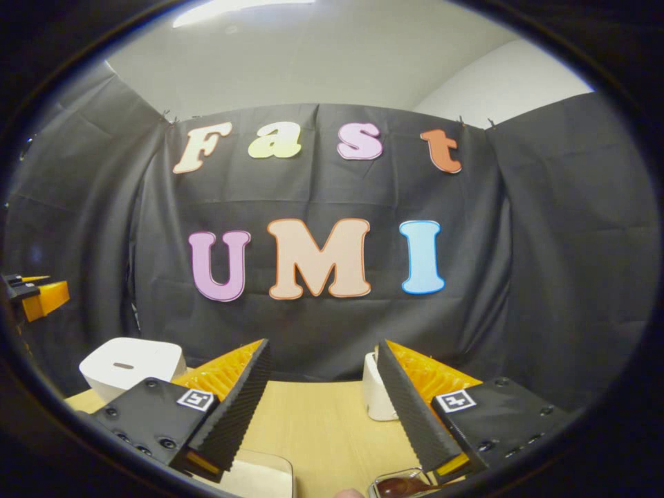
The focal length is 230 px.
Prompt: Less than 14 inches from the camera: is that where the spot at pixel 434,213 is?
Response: No

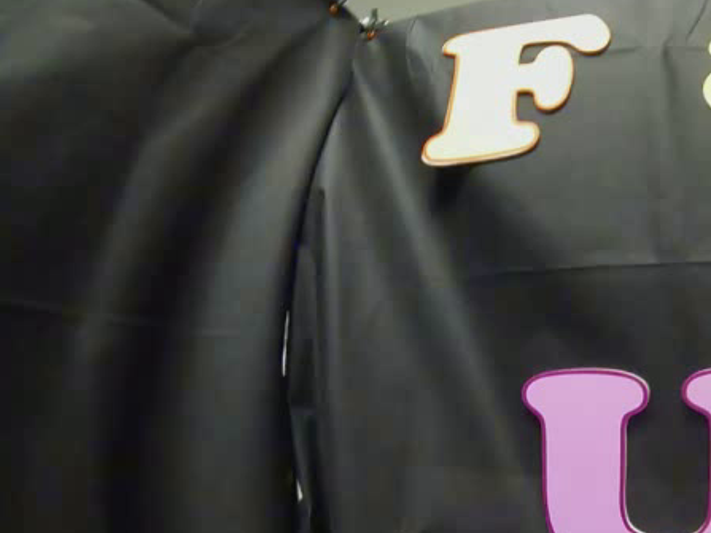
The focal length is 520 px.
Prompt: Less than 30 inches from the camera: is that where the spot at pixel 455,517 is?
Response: Yes

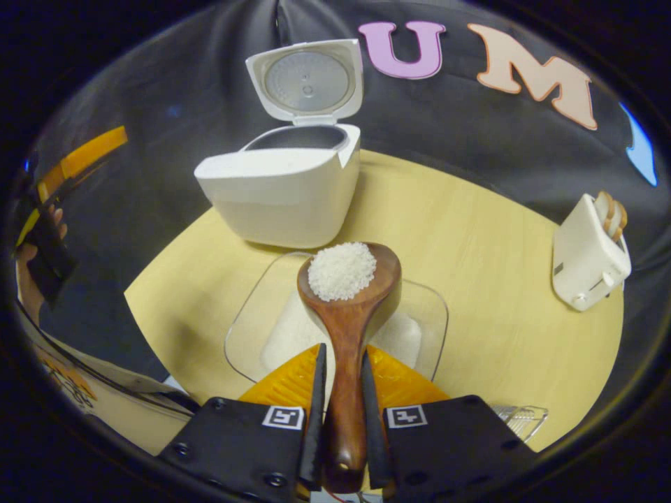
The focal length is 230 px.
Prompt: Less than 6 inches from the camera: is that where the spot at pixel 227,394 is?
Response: No

